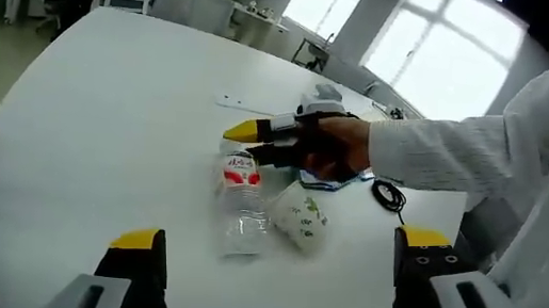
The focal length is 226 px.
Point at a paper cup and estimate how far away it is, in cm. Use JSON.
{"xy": [301, 219], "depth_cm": 25.8}
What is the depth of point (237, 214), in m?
0.229
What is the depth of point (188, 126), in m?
0.361
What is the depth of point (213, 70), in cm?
59.9
